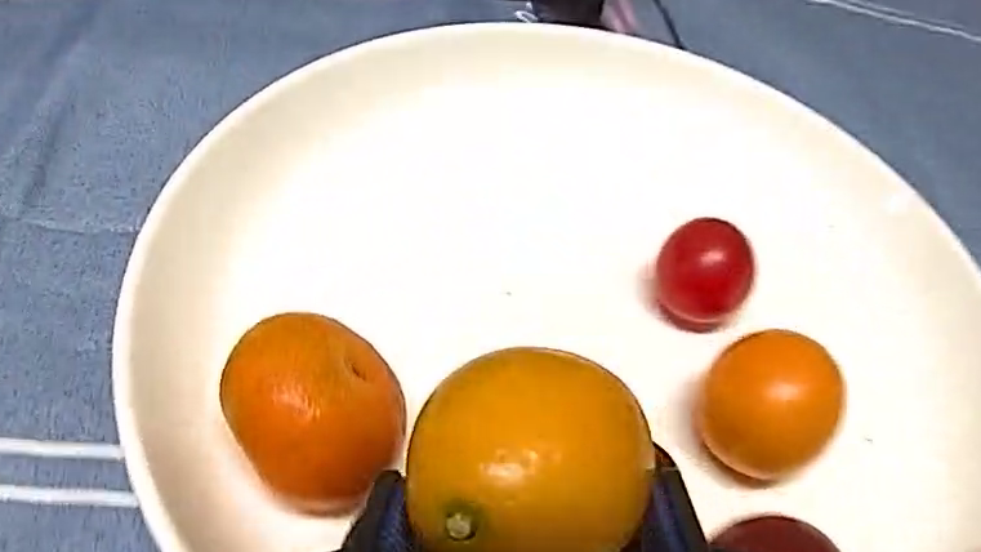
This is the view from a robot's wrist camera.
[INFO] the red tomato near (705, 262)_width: 3.2 centimeters
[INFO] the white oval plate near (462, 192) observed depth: 25.3 centimeters
